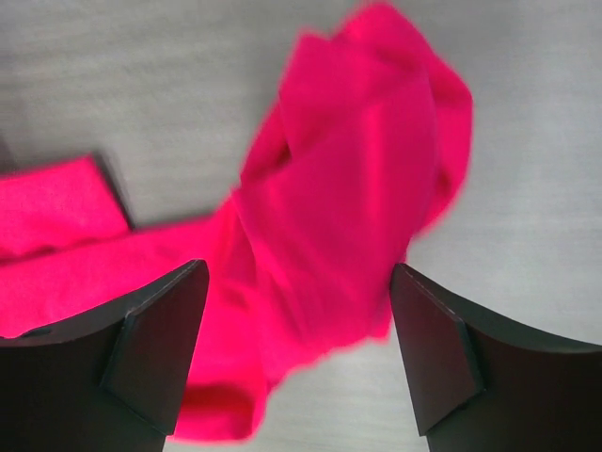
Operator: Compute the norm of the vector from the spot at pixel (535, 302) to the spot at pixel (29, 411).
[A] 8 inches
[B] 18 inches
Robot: [A] 8 inches
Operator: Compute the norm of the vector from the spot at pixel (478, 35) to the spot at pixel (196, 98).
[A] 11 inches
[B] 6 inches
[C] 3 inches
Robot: [B] 6 inches
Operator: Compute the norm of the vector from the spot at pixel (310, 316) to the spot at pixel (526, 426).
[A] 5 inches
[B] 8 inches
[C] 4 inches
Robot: [C] 4 inches
